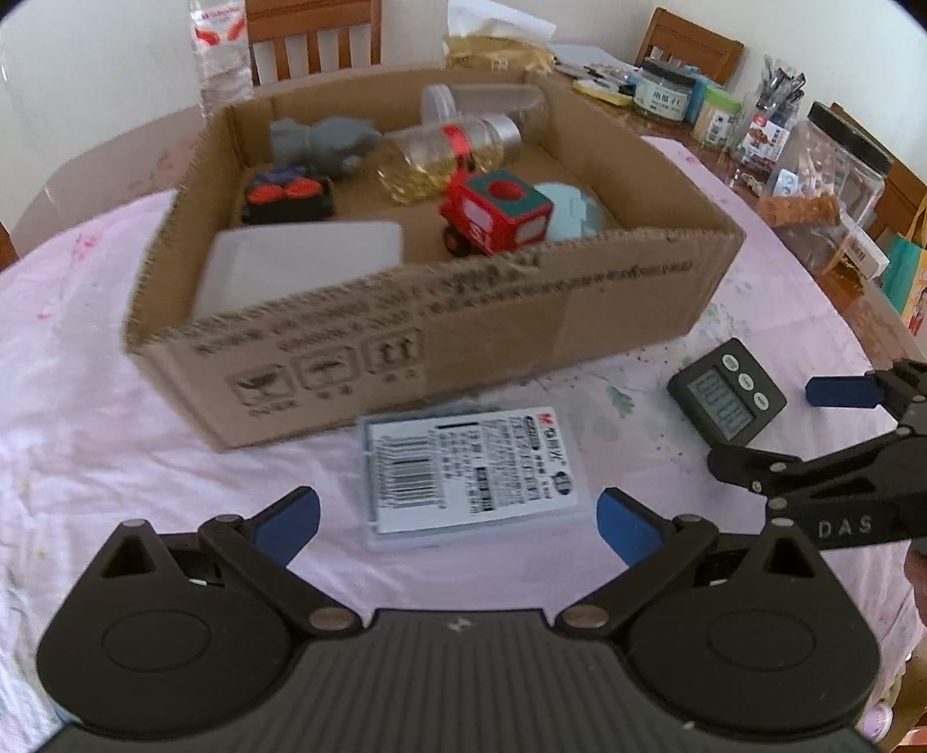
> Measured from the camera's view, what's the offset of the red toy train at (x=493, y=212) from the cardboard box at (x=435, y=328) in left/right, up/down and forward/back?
Right by 2.2 cm, up by 5.4 cm, forward by 2.6 cm.
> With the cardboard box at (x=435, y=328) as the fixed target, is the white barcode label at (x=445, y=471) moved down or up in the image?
Up.
